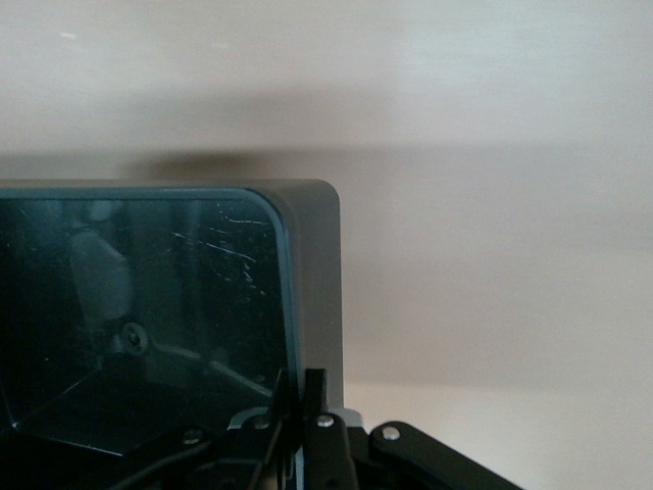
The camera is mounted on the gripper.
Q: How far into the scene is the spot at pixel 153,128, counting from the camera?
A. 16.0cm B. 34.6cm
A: B
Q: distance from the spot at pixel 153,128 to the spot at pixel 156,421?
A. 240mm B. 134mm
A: A
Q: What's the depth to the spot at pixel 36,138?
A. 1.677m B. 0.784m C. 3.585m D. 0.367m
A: D
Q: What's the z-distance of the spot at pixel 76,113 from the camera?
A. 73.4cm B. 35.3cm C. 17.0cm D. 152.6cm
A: B
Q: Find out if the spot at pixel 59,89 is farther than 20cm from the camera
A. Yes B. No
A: A
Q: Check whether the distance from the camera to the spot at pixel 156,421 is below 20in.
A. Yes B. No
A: A
